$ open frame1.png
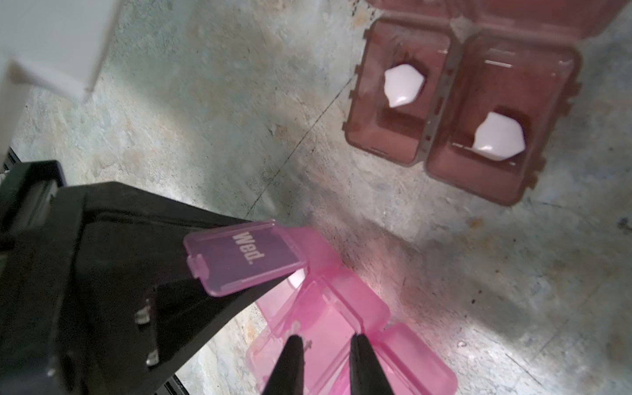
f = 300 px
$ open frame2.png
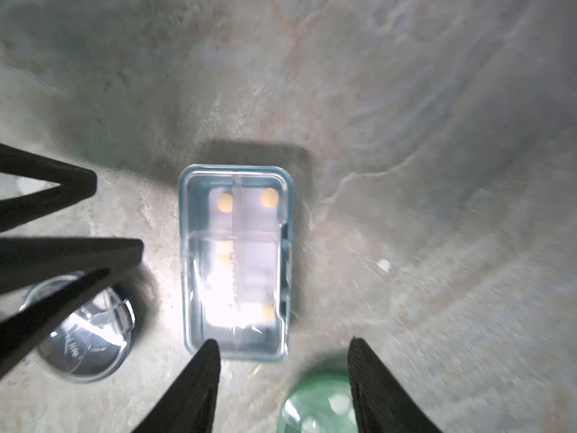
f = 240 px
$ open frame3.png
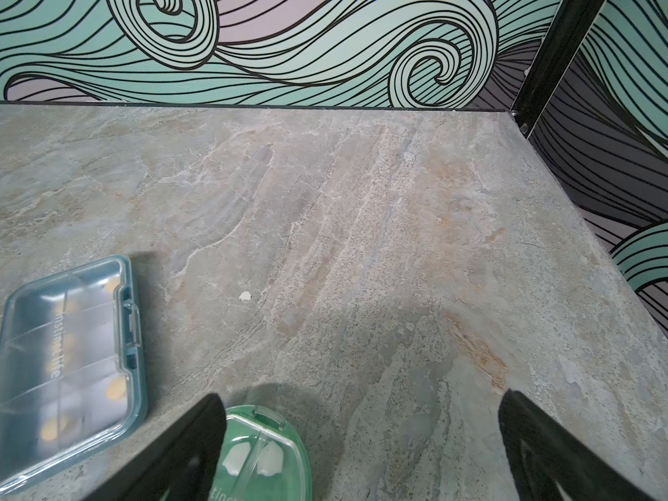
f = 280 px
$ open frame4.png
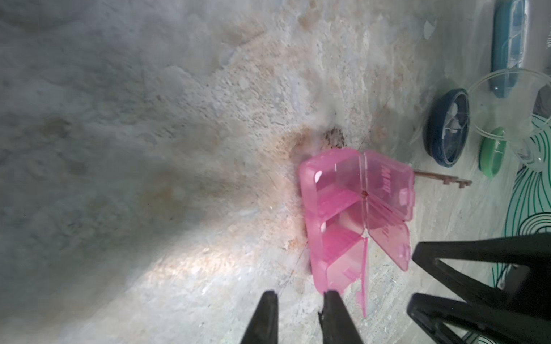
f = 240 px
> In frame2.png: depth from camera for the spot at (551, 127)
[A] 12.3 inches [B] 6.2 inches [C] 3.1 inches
[B]
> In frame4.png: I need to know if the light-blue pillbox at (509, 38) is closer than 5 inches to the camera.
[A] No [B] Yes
[A]
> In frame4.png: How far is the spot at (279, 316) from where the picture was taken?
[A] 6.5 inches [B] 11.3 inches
[A]
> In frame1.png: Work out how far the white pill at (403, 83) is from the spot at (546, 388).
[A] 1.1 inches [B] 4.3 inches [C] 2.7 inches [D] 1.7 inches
[B]
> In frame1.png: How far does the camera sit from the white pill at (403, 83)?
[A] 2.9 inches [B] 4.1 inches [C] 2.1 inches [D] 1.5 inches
[B]
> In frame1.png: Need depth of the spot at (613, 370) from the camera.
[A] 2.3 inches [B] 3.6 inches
[B]
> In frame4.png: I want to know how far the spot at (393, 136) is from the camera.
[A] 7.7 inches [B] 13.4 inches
[A]
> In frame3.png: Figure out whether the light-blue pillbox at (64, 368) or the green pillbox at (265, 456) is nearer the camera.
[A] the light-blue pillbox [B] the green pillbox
[B]
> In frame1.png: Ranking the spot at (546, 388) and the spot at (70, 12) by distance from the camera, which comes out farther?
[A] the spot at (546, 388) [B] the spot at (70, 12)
[A]
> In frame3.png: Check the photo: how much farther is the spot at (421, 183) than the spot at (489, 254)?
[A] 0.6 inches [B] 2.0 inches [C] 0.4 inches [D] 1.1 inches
[B]
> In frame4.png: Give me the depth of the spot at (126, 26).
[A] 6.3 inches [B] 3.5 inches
[B]
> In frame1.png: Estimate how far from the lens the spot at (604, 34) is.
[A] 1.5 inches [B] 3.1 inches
[B]
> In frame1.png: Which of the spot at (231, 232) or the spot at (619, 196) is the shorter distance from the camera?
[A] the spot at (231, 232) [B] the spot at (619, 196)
[B]
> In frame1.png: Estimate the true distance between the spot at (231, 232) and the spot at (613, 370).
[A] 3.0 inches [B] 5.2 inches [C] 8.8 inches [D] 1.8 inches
[B]
